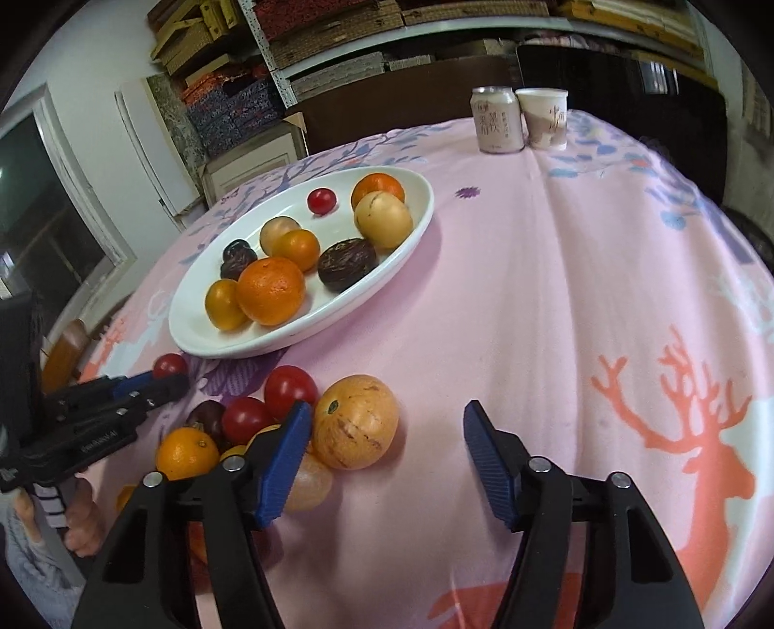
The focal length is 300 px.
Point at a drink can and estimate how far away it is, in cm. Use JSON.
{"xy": [496, 108], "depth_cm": 27.2}
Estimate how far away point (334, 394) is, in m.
0.12
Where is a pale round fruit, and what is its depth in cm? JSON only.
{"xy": [382, 219], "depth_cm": 18.7}
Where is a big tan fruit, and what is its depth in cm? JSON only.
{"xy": [356, 415], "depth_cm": 11.0}
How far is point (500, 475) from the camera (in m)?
0.07
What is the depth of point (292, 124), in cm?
95.4
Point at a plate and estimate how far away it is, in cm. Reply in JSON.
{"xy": [194, 335], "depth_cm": 20.4}
